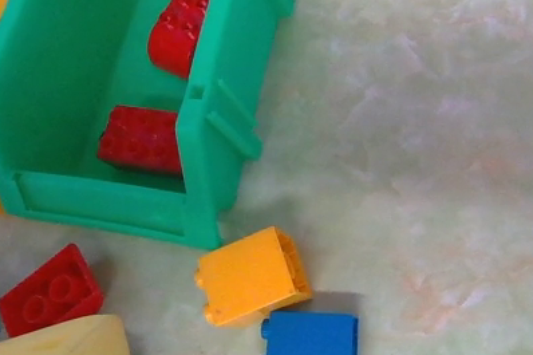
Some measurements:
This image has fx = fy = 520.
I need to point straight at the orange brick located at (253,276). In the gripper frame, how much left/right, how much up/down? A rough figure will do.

3 cm to the left; 8 cm down

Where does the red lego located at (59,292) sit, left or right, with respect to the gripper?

left

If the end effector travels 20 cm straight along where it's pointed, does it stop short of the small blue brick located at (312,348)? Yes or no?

no

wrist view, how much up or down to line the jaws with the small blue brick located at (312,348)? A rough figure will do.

11 cm down

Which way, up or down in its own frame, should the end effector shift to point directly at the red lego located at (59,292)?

down

